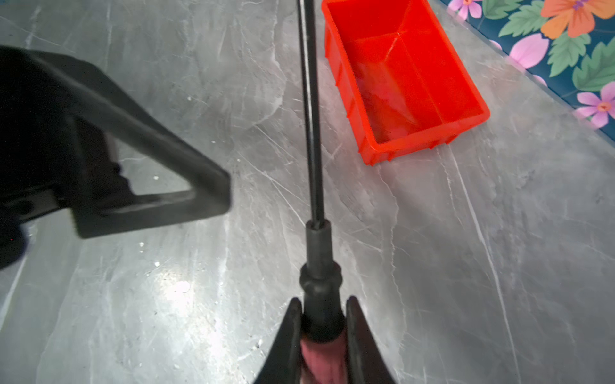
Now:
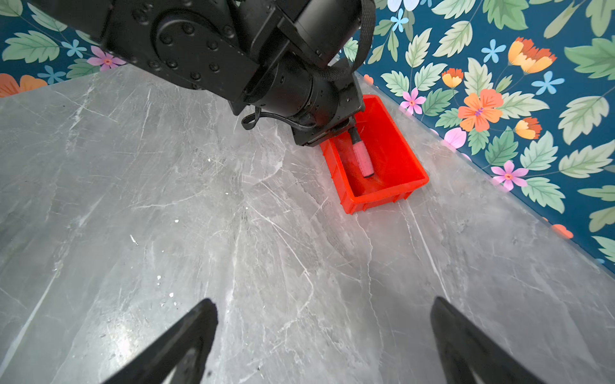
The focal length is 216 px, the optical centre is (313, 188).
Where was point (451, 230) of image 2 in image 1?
[508, 185]
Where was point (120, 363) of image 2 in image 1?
[109, 336]
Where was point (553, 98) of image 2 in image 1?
out of view
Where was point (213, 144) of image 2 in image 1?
[193, 76]
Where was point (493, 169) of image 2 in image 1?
[580, 97]
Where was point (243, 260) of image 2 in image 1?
[237, 224]
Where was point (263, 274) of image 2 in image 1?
[261, 241]
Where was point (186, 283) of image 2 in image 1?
[172, 251]
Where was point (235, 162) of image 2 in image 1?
[222, 100]
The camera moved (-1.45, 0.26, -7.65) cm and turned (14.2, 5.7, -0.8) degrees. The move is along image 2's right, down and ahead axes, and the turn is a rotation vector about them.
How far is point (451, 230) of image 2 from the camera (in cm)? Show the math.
Match in image 1: (508, 185)
Lens distortion: small
Corrected for the turn = (508, 185) rotated by (-14.2, -5.7, 0.8) degrees = (476, 240)
Disparity in x = 476 - 451 = 25 px
Pixels from centre = 476 - 313 = 163 px
Depth = (focal length · move right - pixels from centre · move ahead) / disparity = (216 · (-1.45) - 163 · (-7.65)) / 25 = (-313.2 - (-1246.95)) / 25 = 933.75 / 25 = 37.4 cm
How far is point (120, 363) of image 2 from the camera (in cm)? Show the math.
Match in image 1: (109, 336)
Lens distortion: small, but non-square pixels can throw off triangulation
Depth by eye ≈ 22.4 cm
